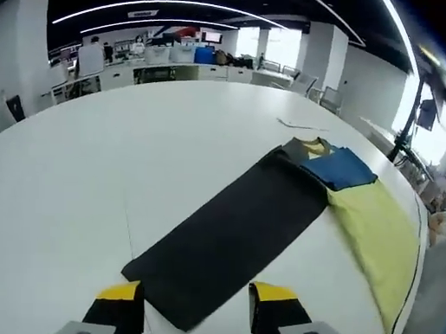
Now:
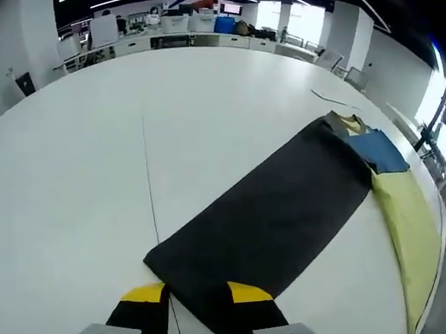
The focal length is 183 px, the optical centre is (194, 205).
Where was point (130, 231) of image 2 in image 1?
[111, 248]
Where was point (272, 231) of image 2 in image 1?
[225, 247]
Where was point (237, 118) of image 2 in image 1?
[203, 153]
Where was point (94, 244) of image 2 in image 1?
[83, 258]
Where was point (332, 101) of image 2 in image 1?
[298, 127]
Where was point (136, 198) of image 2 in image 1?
[116, 223]
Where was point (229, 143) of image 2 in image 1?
[194, 176]
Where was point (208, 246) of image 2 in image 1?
[171, 259]
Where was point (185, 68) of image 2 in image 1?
[163, 104]
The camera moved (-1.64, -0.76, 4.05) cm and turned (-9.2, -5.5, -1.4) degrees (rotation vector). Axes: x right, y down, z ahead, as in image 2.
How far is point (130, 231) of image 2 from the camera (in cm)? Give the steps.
In image 1: (111, 248)
Lens distortion: too large to triangulate
Estimated depth ≈ 14.3 cm
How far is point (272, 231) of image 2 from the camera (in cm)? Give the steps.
In image 1: (225, 247)
Lens distortion: too large to triangulate
Estimated depth ≈ 14.2 cm
